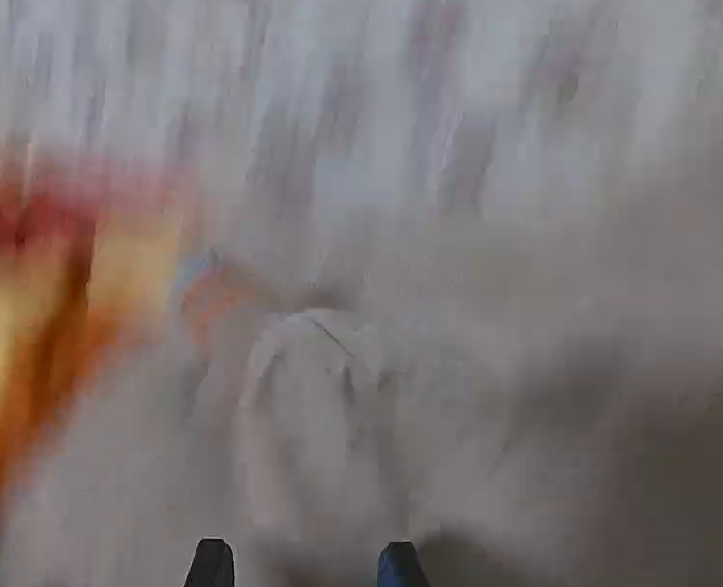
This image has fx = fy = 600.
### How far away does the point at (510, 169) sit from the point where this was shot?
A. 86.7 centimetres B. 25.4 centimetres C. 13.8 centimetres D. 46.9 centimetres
B

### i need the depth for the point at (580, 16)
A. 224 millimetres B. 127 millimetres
A

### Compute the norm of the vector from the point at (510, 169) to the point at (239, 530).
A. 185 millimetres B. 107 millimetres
A

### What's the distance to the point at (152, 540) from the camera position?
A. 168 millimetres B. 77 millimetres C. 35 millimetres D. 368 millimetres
A

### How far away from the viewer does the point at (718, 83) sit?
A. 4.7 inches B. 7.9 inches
B

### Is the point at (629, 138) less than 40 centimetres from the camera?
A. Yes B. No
A

